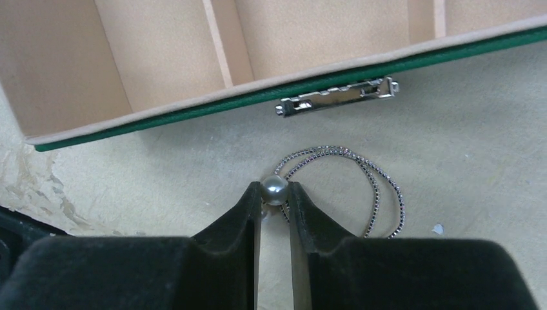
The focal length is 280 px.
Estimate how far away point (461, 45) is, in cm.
7.1
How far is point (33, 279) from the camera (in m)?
0.031
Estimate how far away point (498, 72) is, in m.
0.120
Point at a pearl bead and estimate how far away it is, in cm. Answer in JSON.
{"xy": [274, 185], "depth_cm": 14.7}
